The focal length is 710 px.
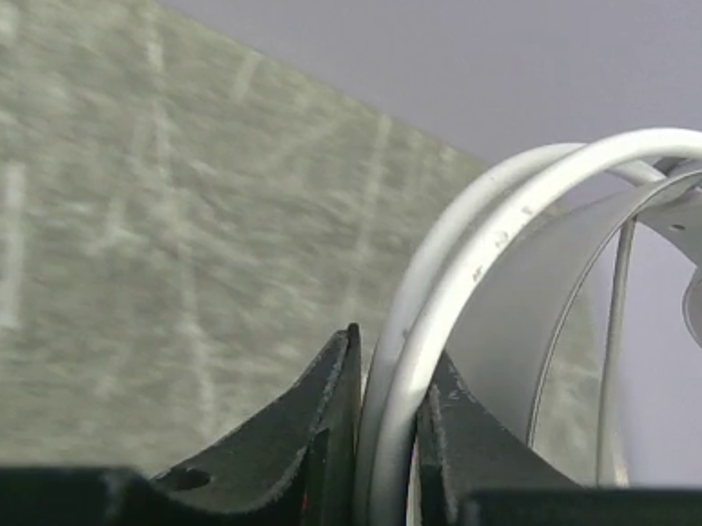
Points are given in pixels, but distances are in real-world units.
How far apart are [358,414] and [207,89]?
0.48 meters

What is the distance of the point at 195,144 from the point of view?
21.10 inches

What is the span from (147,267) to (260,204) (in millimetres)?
113

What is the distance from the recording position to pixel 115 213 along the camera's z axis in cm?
47.7

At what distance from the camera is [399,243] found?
65.4cm

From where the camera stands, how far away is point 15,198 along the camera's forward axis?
1.436 ft

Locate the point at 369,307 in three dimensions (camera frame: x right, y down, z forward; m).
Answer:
(0.016, 0.037, 0.601)

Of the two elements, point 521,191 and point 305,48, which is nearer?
point 521,191

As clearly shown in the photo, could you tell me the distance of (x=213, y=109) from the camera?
559mm

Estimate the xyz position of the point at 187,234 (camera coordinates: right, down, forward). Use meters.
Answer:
(-0.112, -0.020, 0.507)

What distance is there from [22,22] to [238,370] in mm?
266

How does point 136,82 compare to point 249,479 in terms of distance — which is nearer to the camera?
point 249,479

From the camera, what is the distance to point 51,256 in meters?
0.44

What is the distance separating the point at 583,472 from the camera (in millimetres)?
733

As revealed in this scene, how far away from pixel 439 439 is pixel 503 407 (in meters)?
0.05

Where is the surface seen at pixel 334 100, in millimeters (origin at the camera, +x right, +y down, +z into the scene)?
(-14, -149, 657)

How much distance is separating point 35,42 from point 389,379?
447mm

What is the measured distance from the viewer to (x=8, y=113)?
1.481ft

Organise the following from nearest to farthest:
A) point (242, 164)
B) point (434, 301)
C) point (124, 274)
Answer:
point (434, 301)
point (124, 274)
point (242, 164)

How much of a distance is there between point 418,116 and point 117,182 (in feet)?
1.09

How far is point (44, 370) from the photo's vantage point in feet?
1.37

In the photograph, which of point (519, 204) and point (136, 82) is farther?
point (136, 82)

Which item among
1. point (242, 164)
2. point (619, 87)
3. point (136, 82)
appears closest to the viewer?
point (136, 82)
